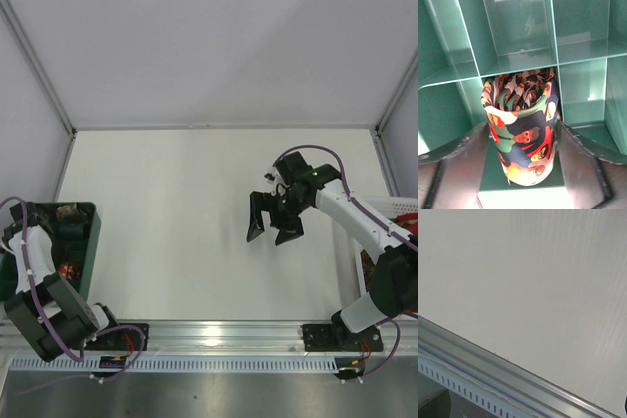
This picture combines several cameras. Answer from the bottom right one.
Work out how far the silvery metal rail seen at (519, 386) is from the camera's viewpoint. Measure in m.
0.388

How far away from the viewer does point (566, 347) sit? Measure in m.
0.310

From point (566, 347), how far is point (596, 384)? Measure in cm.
5.2

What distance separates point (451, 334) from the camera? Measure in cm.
40.3

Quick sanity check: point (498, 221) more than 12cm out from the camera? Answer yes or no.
yes

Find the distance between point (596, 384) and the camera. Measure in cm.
31.8

